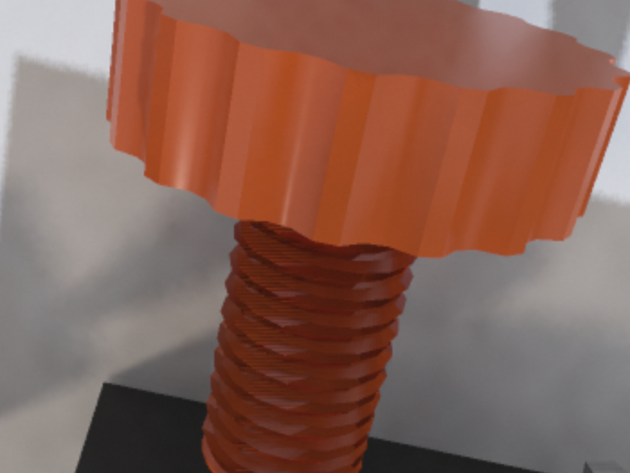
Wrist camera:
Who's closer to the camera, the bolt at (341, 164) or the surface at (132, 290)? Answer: bolt at (341, 164)
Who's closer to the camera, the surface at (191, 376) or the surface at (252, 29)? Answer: surface at (252, 29)
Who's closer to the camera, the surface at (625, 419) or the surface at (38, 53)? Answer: surface at (38, 53)
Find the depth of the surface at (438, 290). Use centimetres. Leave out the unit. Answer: 12.5
